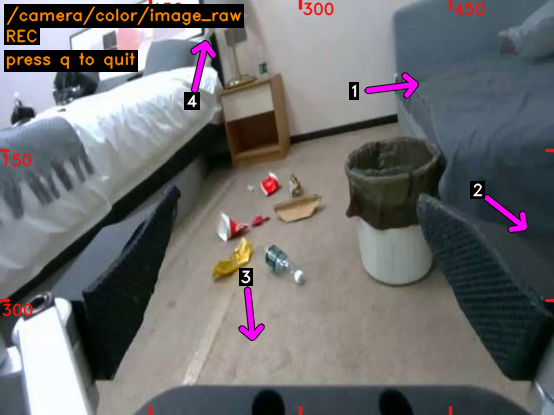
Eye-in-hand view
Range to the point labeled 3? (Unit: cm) 76.2 cm
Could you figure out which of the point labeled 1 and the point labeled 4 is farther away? the point labeled 4
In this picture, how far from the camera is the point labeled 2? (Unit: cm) 63.8 cm
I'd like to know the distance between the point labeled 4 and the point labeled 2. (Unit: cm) 198.6 cm
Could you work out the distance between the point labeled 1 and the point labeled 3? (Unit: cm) 104.6 cm
